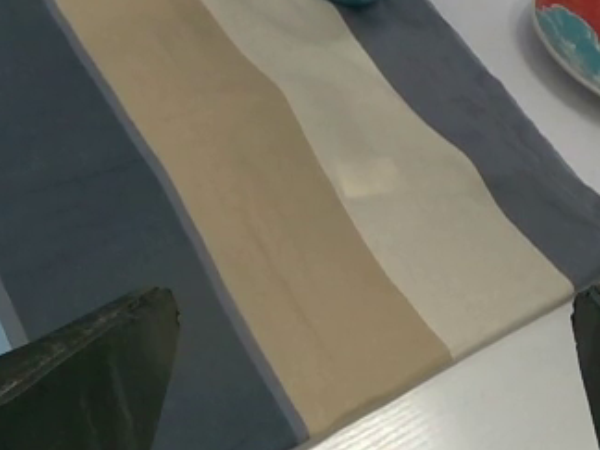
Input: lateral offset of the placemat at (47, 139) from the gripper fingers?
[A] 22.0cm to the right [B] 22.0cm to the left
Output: [B]
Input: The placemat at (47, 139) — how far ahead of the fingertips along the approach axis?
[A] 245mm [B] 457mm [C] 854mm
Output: [A]
